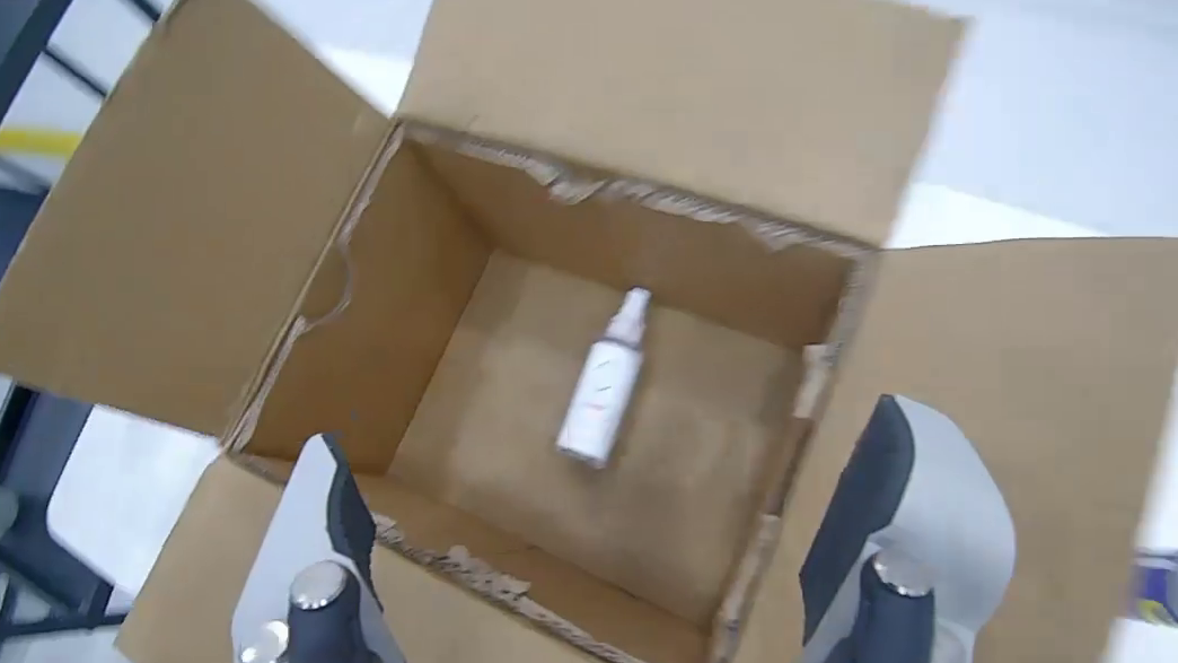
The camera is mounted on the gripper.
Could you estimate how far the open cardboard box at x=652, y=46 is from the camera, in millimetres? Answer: Around 297 millimetres
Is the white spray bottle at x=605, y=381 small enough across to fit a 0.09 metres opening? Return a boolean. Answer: True
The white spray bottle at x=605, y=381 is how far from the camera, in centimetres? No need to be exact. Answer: Around 41 centimetres
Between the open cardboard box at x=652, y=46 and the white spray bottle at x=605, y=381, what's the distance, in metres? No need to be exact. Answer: Around 0.22 metres
